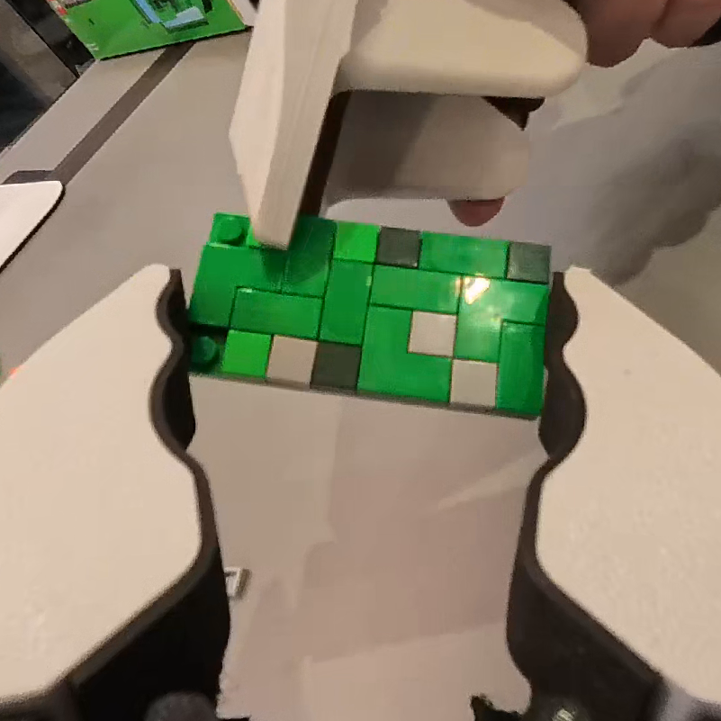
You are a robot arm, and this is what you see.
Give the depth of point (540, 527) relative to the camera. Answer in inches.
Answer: 3.0 in
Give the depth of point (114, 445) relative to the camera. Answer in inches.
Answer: 3.4 in
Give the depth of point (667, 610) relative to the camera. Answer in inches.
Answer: 2.7 in
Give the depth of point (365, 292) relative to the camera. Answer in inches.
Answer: 5.2 in
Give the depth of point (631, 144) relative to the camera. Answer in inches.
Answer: 9.0 in
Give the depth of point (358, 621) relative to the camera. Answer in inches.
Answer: 7.1 in
